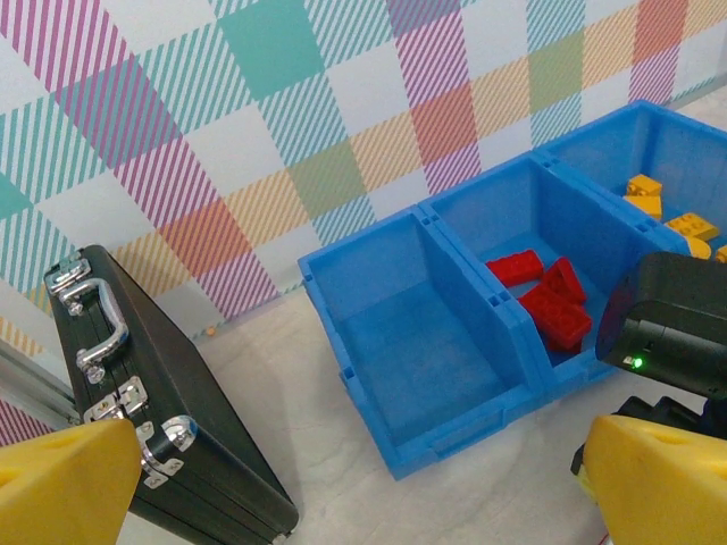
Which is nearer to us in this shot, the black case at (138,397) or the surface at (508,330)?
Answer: the black case at (138,397)
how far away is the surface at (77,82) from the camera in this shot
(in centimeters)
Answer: around 42.5cm
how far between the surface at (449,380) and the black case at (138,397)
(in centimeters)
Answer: around 30.4cm
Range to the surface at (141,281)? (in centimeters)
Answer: around 57.1cm
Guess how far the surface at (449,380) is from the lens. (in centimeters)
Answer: around 47.3cm
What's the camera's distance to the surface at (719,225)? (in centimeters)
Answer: around 49.3cm
